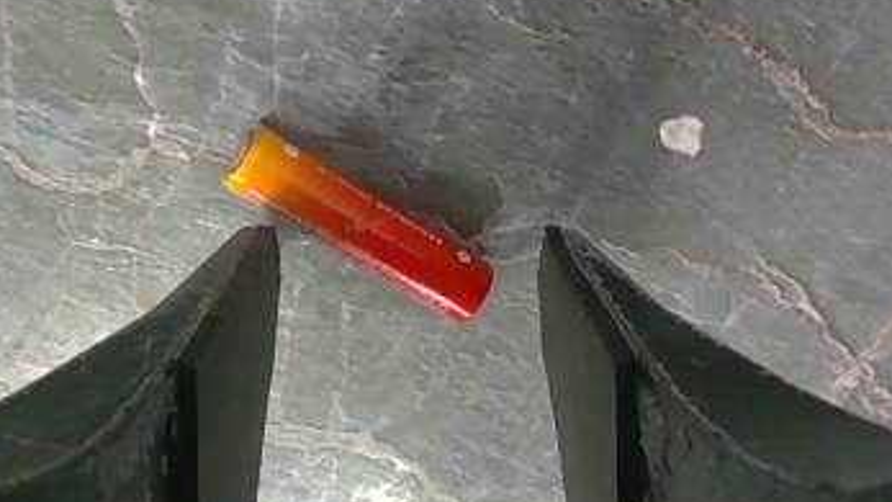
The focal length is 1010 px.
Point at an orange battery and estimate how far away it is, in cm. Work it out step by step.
Pixel: (278, 176)
Opposite edges: (241, 154), (484, 300)
Size in the image = √((484 - 241)² + (300 - 154)²) = 283 px
Physical size ≈ 4.2 cm
Depth = focal length · physical size / size in the image = 1010 · 4.2 / 283 = 15.0 cm
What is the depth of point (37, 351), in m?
0.166
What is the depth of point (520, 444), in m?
0.175
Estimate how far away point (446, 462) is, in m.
0.177
